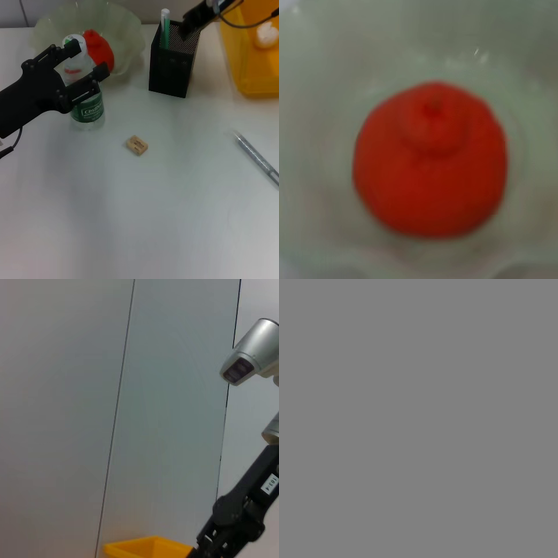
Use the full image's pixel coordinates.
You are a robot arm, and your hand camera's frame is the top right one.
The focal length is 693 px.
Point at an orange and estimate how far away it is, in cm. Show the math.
Position in the image: (429, 161)
Edges: (429, 83), (429, 238)
Span in pixels = 238 - 83 = 155 px
Physical span ≈ 7.9 cm
Depth = focal length * physical span / span in pixels = 693 * 7.9 / 155 = 35.3 cm
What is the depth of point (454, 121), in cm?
33.4
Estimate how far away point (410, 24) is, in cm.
42.7
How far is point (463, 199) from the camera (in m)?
0.345
